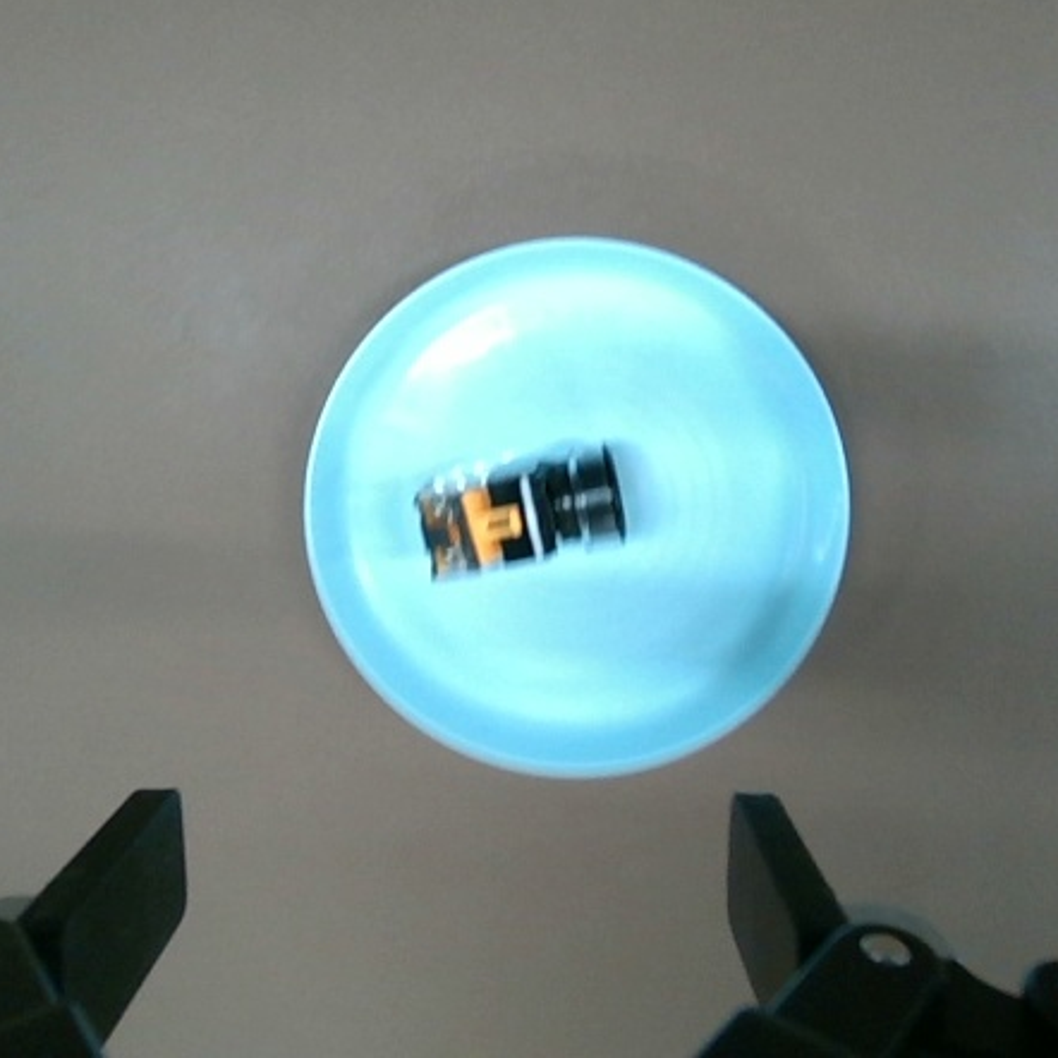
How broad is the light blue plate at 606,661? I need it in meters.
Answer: 0.185 m.
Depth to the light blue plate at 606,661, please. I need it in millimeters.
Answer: 337 mm.
